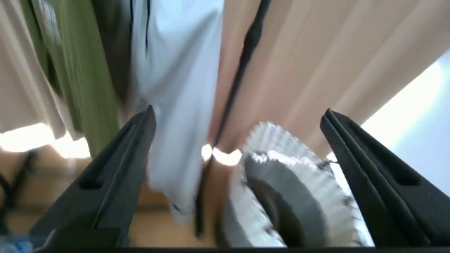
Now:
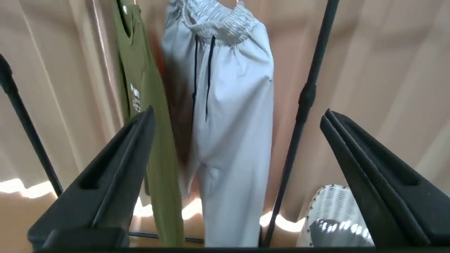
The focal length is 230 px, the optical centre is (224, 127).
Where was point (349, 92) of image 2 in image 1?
[292, 33]
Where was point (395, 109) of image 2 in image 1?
[328, 54]
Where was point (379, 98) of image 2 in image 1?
[317, 42]
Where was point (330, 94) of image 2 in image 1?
[274, 34]
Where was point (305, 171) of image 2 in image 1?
[244, 108]
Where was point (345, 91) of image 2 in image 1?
[288, 32]
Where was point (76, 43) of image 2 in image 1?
out of view
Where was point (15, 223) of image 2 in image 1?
out of view
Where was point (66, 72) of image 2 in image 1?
out of view
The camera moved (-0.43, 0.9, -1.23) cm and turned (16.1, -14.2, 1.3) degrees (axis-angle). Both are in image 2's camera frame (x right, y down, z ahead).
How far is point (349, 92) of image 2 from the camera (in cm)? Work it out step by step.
Match in image 1: (292, 33)
Lens distortion: small
Corrected for the turn = (292, 33) rotated by (-16.1, 14.2, -1.3) degrees = (351, 94)
Shift in x = 351 - 349 = 2 px, too small to triangulate
Depth by eye ≈ 73.6 cm
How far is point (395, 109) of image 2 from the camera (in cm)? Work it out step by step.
Match in image 1: (328, 54)
Lens distortion: small
Corrected for the turn = (328, 54) rotated by (-16.1, 14.2, -1.3) degrees = (398, 112)
Shift in x = 398 - 395 = 3 px, too small to triangulate
Depth by eye ≈ 79.0 cm
